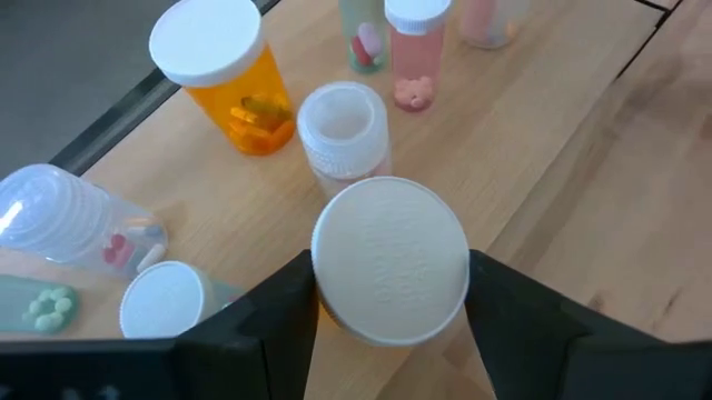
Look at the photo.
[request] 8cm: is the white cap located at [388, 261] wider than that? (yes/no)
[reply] No
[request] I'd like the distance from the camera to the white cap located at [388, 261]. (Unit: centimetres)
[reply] 10cm
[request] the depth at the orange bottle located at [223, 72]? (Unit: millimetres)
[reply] 134mm
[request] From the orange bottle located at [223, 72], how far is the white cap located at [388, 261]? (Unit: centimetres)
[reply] 10cm
